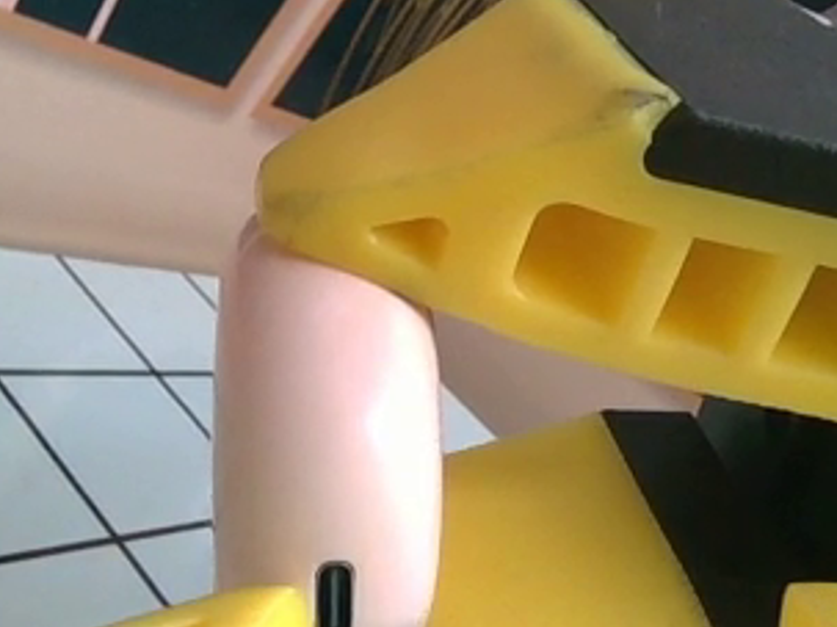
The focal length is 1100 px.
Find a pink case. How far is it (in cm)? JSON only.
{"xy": [332, 451], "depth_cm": 9.1}
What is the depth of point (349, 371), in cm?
9.3
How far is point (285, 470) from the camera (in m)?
0.091
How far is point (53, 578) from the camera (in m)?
0.388
